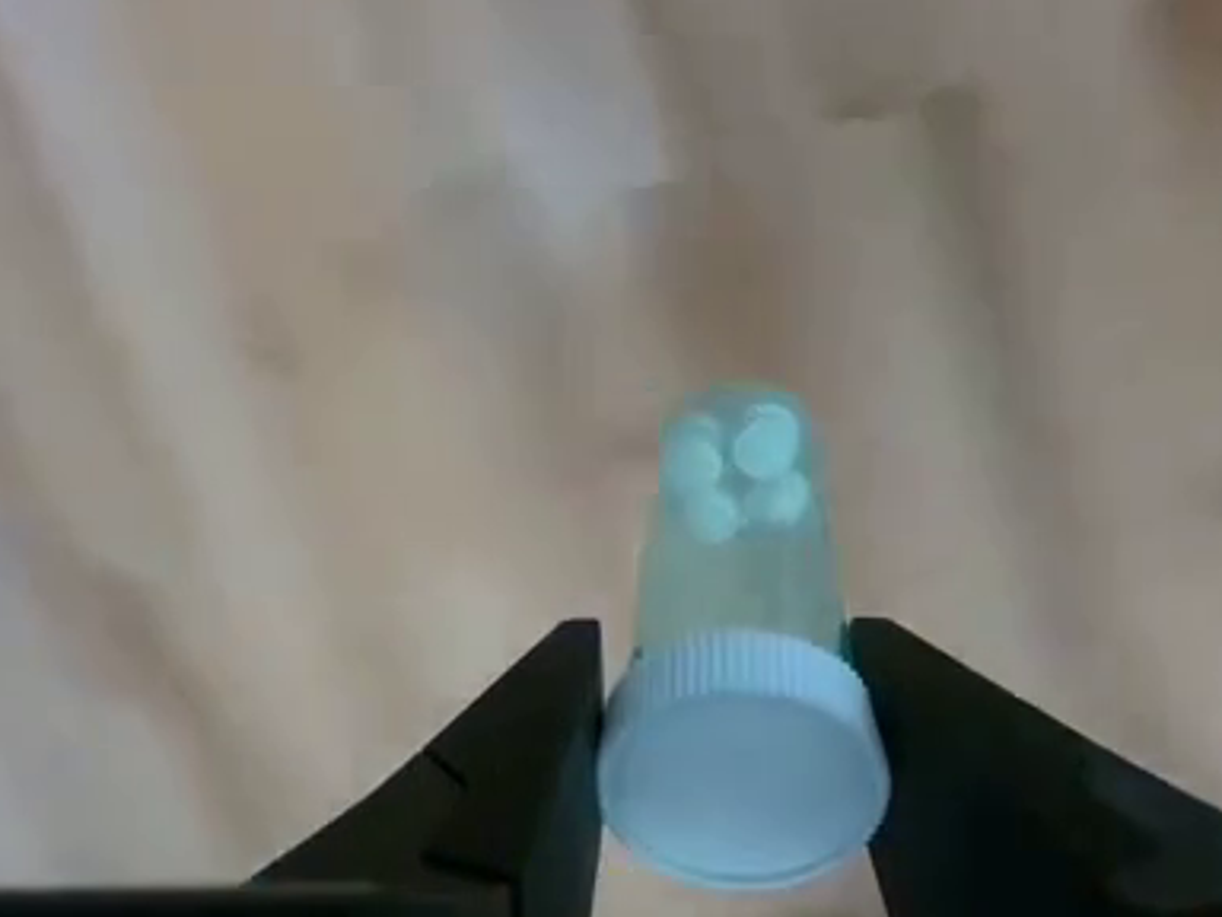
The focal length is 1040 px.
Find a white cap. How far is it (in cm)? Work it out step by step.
Pixel: (746, 778)
Edges: (744, 632), (744, 886)
Size in the image = 886 - 632 = 254 px
True size ~ 2.3 cm
Distance = focal length * true size / size in the image = 1040 * 2.3 / 254 = 9.4 cm
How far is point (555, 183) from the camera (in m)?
0.303
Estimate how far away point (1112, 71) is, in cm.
28.5
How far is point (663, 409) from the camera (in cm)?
31.8
